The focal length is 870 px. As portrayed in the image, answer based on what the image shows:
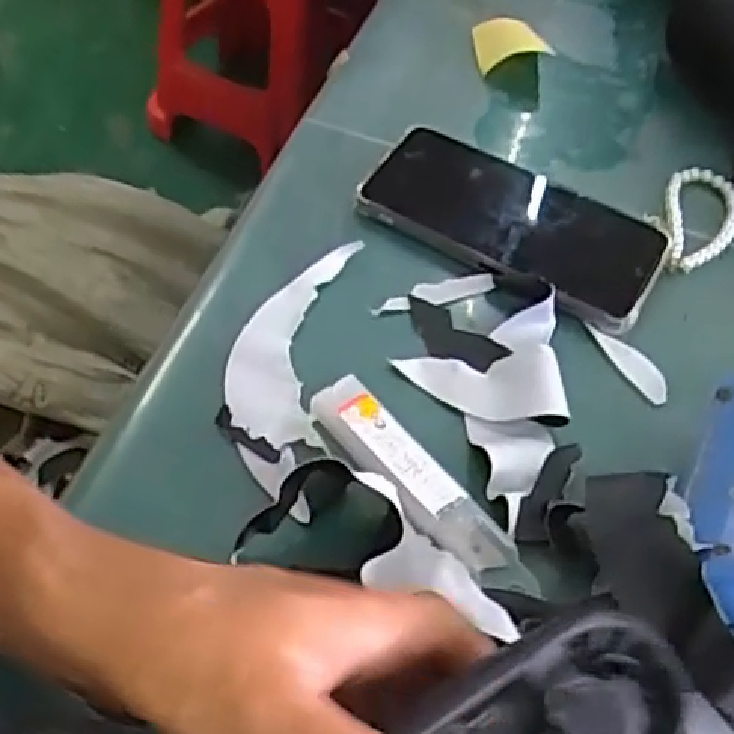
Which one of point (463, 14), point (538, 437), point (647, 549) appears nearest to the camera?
point (647, 549)

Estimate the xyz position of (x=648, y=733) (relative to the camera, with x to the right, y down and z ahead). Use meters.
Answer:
(0.077, 0.100, 0.254)

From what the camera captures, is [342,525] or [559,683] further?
[342,525]

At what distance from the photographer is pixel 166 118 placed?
5.979 feet

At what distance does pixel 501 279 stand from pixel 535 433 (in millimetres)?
97

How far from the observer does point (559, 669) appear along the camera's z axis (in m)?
0.256

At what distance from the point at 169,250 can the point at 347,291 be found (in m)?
0.579

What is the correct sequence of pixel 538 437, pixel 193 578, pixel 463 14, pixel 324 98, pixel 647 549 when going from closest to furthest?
pixel 193 578
pixel 647 549
pixel 538 437
pixel 324 98
pixel 463 14

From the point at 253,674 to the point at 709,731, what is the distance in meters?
0.189

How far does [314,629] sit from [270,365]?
0.637 feet

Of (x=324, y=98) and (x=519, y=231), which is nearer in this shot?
(x=519, y=231)

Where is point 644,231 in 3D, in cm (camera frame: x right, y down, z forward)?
(15.4, -7.7, 49.5)

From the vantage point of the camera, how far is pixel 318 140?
1.856 ft

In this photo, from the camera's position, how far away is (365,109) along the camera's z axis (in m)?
0.556

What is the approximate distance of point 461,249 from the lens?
48.0 cm

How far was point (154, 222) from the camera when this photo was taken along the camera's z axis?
3.253ft

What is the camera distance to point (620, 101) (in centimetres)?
61.9

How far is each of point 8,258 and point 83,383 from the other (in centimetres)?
15.2

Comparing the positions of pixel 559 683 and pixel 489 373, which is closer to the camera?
pixel 559 683

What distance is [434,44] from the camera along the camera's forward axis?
2.172 feet

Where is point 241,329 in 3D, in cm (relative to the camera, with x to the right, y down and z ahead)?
(-6.2, -1.9, 43.0)

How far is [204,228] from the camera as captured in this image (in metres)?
1.026

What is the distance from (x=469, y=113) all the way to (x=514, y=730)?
433mm
